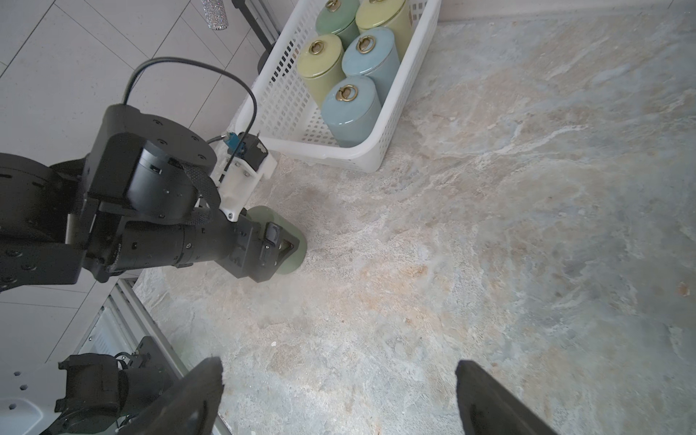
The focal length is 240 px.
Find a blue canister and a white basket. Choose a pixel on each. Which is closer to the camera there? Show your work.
Blue canister: pixel (351, 106), depth ≈ 33.4 cm
White basket: pixel (295, 133), depth ≈ 51.2 cm
Comparison: 33.4 < 51.2
Closer: blue canister
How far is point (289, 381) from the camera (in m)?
0.347
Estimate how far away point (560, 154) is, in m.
0.292
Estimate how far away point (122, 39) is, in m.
0.490
